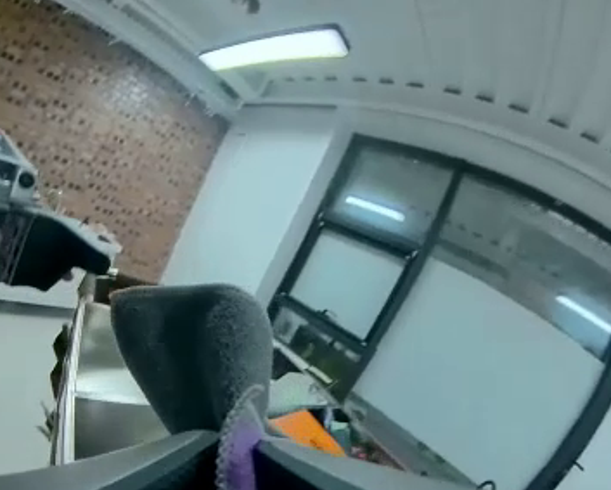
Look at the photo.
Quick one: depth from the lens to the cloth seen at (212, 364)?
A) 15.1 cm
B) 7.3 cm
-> B
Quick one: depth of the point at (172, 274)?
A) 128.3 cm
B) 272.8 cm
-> B
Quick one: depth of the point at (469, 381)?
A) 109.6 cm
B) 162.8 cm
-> B
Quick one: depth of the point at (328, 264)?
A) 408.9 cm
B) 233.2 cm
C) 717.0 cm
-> B
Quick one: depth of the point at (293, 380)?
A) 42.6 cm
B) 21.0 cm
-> A
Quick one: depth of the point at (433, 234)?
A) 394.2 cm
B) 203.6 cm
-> B
